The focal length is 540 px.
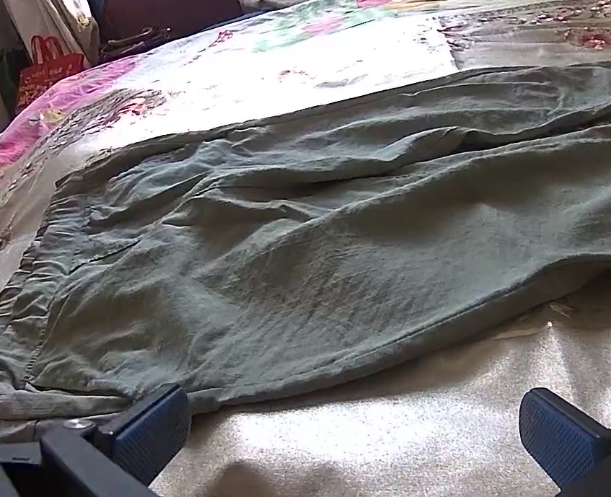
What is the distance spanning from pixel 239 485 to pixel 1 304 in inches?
10.48

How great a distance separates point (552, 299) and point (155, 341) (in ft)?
0.665

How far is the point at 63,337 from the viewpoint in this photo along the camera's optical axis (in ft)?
1.005

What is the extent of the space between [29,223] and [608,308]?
0.542 m

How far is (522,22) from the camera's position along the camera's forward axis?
69.4cm

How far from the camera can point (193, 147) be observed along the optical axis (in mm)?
508

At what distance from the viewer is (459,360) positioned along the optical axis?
226 mm

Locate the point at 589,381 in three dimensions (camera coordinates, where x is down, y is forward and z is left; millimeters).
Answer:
(52, 186, -111)

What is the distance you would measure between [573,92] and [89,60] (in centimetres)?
215.0

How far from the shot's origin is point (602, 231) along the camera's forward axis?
0.866 ft

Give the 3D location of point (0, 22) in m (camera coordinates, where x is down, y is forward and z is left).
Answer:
(-1.101, 2.148, 1.506)

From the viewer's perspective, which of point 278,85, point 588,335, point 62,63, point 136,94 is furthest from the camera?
point 62,63

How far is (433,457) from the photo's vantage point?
0.614ft

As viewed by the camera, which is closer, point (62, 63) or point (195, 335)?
point (195, 335)

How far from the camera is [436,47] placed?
663 millimetres

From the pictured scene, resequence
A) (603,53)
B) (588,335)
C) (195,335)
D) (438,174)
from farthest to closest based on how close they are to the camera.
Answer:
(603,53), (438,174), (195,335), (588,335)

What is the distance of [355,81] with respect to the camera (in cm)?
62.0

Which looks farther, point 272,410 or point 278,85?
point 278,85

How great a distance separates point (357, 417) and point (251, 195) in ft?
0.629

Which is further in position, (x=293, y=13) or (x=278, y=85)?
(x=293, y=13)

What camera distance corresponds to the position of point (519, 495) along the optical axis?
16.2cm

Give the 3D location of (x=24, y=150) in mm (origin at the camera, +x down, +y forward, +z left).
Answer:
(-186, 907, 532)

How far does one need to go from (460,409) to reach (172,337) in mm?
150
